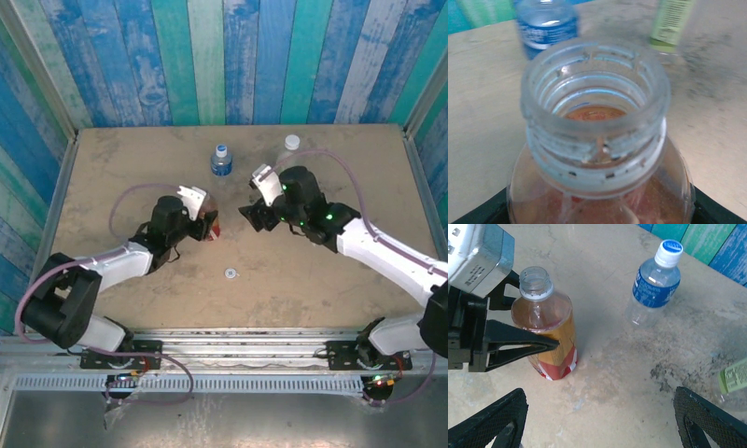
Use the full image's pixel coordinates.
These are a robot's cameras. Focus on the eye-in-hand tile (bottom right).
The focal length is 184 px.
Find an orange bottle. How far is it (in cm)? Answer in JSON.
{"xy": [541, 312], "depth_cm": 18.2}
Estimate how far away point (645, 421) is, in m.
0.275
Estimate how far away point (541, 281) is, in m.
0.167
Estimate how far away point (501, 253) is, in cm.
12.2
